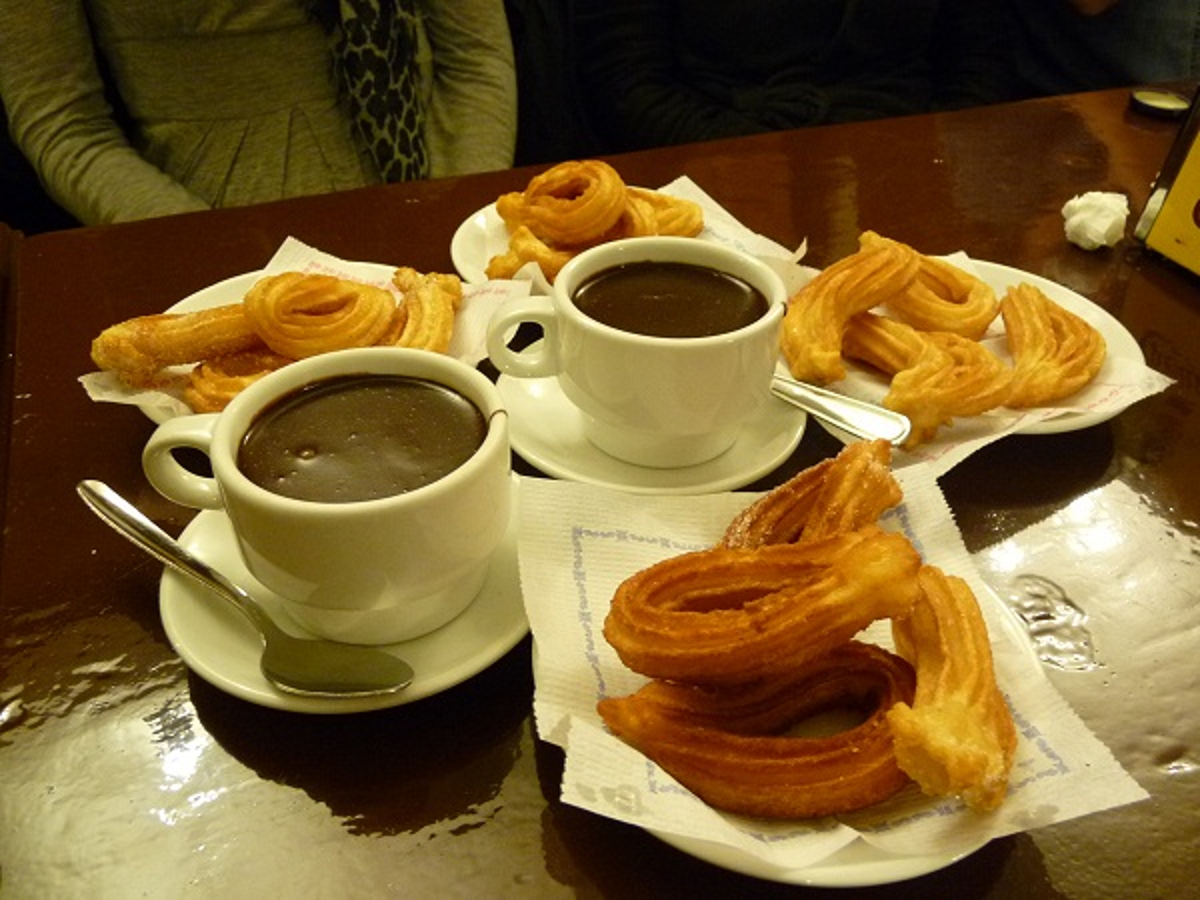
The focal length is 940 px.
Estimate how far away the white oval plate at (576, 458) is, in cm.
43.6
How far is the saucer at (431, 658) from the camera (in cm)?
35.2
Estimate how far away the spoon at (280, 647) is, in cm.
32.4
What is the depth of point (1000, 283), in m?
0.47
